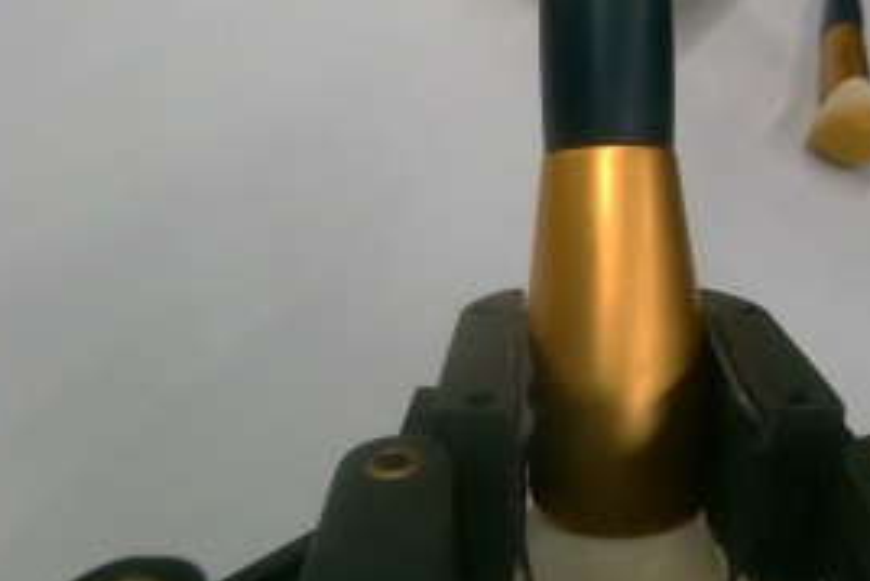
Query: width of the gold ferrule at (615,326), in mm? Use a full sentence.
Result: The gold ferrule at (615,326) is roughly 18 mm across.
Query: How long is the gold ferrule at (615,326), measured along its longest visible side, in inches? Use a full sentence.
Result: Tip to tip, the gold ferrule at (615,326) measures about 1.6 in.
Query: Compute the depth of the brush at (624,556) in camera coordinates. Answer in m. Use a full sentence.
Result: From the viewpoint of this photo, the brush at (624,556) is 0.076 m away.
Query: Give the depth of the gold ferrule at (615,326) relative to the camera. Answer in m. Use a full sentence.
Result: In camera coordinates, the gold ferrule at (615,326) has a depth of 0.072 m.
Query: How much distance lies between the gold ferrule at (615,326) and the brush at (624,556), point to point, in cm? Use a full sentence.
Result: Taking depth into account, the gold ferrule at (615,326) and the brush at (624,556) are 2.5 cm apart.
